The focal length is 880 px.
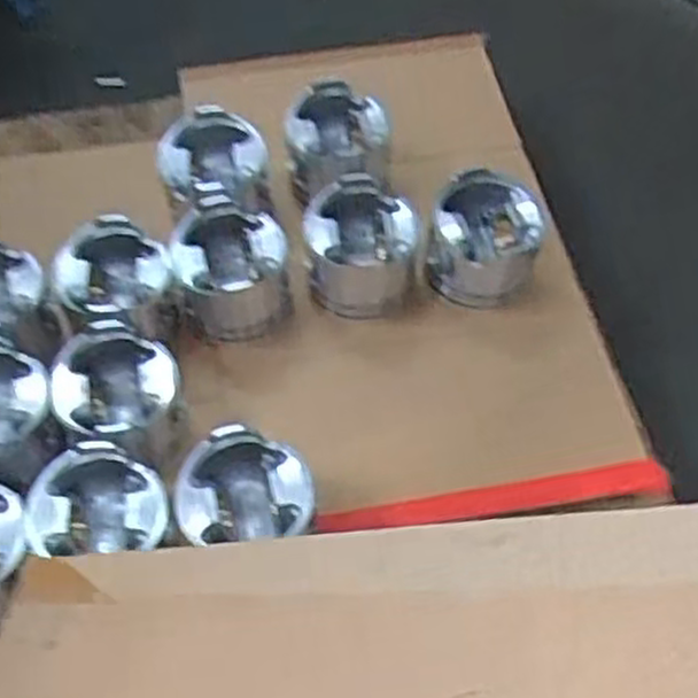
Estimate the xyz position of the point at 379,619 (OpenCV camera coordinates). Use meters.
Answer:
(0.017, 0.150, 0.484)

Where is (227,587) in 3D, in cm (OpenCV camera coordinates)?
(-7.7, 15.1, 54.9)

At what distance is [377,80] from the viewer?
1252 millimetres

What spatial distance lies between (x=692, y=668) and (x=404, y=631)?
147mm

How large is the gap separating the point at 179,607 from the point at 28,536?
20.3 centimetres

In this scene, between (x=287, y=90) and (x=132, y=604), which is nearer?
(x=132, y=604)

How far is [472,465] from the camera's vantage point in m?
0.875

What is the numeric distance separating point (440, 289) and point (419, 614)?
0.523 metres

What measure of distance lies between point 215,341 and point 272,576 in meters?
0.414

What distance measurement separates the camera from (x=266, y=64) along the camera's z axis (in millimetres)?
1155

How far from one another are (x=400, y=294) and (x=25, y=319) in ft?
1.218

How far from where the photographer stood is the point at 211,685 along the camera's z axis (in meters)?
0.520

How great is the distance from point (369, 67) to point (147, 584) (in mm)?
845

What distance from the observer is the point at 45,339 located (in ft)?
2.833

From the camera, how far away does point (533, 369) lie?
928 millimetres

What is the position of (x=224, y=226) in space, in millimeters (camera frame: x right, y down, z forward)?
(-128, -125, 910)

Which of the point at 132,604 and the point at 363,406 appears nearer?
the point at 132,604

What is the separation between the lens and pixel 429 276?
0.951 m

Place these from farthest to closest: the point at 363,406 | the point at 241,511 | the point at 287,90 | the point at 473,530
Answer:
the point at 287,90, the point at 363,406, the point at 241,511, the point at 473,530

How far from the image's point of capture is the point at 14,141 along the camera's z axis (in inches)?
42.47

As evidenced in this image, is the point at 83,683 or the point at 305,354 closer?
the point at 83,683

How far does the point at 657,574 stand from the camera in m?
0.419

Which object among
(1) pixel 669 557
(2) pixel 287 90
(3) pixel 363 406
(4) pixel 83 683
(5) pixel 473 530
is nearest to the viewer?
(1) pixel 669 557
